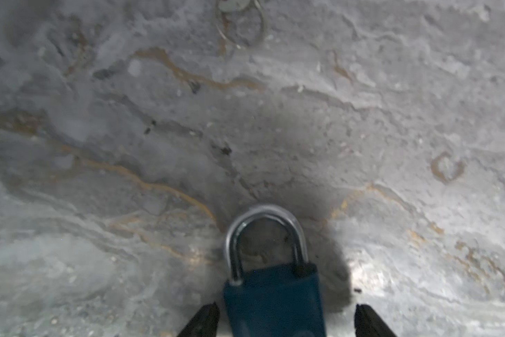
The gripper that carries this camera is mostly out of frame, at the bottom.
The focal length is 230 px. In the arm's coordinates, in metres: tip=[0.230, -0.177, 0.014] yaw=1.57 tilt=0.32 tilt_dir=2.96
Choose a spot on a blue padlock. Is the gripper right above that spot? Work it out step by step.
Blue padlock: pixel (273, 318)
Going straight down, the gripper lands at: (285, 322)
Error right in the picture: about -0.005 m
Error up in the picture: about 0.007 m
Picture right, in the arm's axes = (cos(yaw), sin(yaw)) = (cos(1.57), sin(1.57)) = (0.001, 1.000)
Picture up, in the arm's axes = (-sin(yaw), cos(yaw)) = (-1.000, 0.001)
Move = error right * picture right + error up * picture up = -0.005 * (0.001, 1.000) + 0.007 * (-1.000, 0.001) = (-0.007, -0.005) m
Target = tip + move = (0.230, -0.177) + (-0.007, -0.005) = (0.223, -0.182) m
Length of the move = sqrt((-0.007)^2 + (-0.005)^2) = 0.009 m
Lined up (within 0.02 m)? 0.009 < 0.02, so yes
